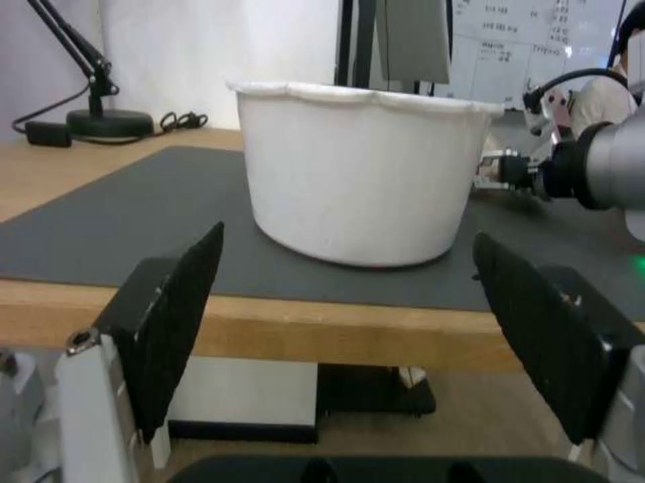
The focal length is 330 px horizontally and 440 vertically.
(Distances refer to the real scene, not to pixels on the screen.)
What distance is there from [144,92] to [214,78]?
17.2cm

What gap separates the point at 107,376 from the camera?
7.0 cm

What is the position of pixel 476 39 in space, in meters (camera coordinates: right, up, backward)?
(1.285, 1.267, -2.702)

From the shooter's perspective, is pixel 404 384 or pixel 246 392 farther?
pixel 404 384

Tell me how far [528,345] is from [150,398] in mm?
109

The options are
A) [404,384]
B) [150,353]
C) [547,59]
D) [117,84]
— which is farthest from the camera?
[547,59]

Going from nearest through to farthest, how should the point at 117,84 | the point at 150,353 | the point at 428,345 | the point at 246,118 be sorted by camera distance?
the point at 150,353
the point at 428,345
the point at 246,118
the point at 117,84

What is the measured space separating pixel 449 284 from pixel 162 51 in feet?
2.579

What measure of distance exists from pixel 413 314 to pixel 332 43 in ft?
2.255

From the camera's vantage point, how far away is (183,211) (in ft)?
1.049

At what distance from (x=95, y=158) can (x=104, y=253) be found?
0.294 m

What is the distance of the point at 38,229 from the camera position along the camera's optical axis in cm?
26.1

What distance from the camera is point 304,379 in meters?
1.047

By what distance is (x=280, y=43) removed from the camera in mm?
768

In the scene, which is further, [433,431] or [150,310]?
[433,431]

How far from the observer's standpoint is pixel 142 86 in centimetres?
77.8

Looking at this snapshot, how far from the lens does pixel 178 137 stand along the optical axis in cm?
65.4

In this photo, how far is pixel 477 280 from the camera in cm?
25.0

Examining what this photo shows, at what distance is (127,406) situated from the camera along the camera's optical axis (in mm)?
79

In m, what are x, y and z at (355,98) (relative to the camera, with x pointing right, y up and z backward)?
(0.020, 0.064, -0.196)

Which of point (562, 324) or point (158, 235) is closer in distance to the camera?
point (562, 324)

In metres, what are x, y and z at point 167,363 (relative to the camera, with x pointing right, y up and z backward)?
(-0.044, -0.026, -0.093)

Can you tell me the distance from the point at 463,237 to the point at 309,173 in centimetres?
17.8
